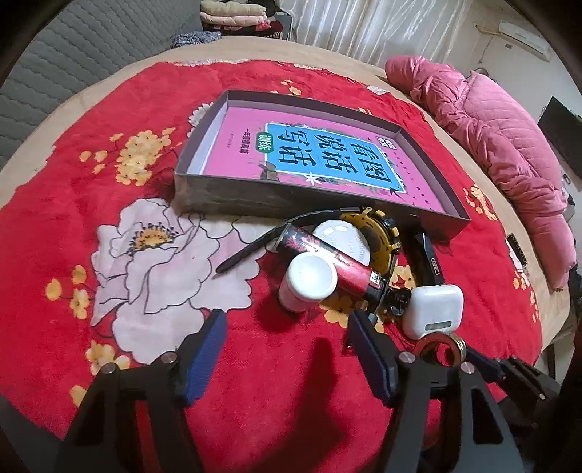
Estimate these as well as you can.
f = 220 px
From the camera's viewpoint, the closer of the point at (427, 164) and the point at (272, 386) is the point at (272, 386).
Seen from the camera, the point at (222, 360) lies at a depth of 117 mm.
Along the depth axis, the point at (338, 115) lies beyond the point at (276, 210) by 132 mm.
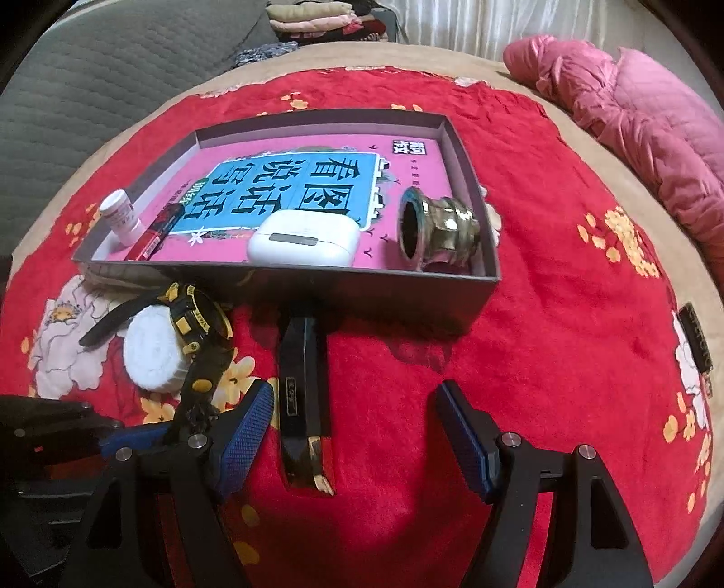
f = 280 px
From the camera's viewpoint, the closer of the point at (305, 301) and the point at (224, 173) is the point at (305, 301).
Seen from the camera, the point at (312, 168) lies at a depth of 214 mm.
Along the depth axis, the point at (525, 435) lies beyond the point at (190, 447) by 33 mm.
